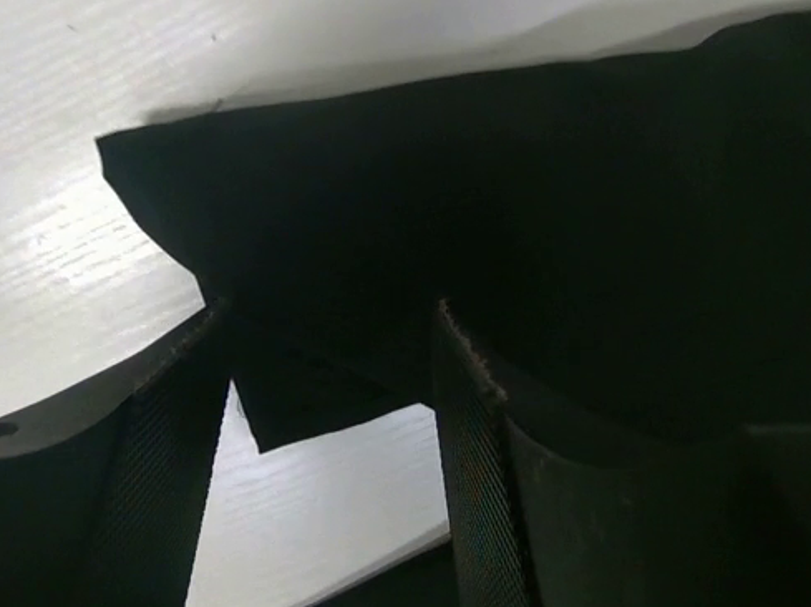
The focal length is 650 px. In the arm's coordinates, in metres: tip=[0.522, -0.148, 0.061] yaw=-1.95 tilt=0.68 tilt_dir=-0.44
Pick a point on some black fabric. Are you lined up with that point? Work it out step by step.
Black fabric: pixel (665, 211)
Where the gripper would land if lowered straight down: (327, 277)
Gap right in the image ≈ 0.093 m
Gap up in the image ≈ 0.018 m
Image right, in the arm's axes = (cos(yaw), sin(yaw)) = (cos(-1.95), sin(-1.95)) = (-0.370, -0.929)
Image up, in the arm's axes = (-sin(yaw), cos(yaw)) = (0.929, -0.370)
Move = gap right × image right + gap up × image up = 0.093 × (-0.370, -0.929) + 0.018 × (0.929, -0.370) = (-0.018, -0.093) m
Goal = tip + move = (0.522, -0.148) + (-0.018, -0.093) = (0.504, -0.241) m
Length of the move = √((-0.018)² + (-0.093)²) = 0.095 m
Lined up (within 0.02 m)? 0.095 ≥ 0.02, so no
